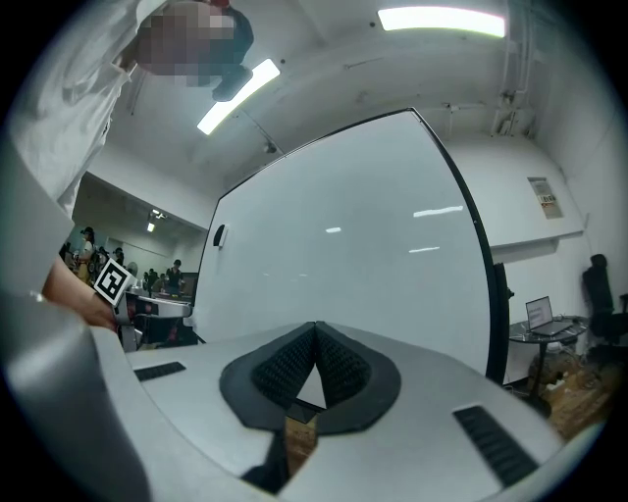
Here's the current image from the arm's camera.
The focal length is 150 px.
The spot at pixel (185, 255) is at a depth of 3396 millimeters.
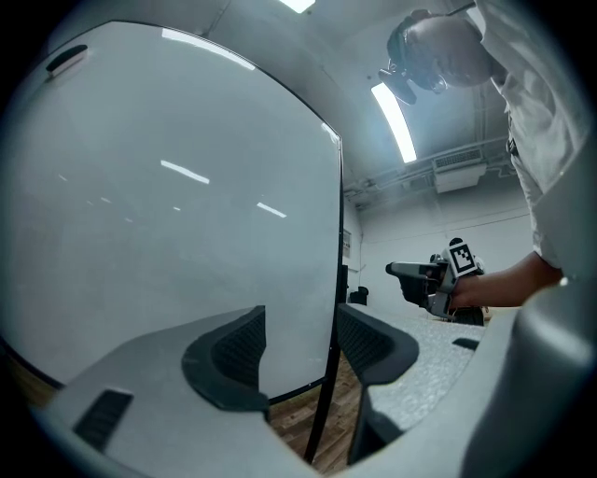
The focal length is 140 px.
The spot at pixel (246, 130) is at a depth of 253 millimeters.
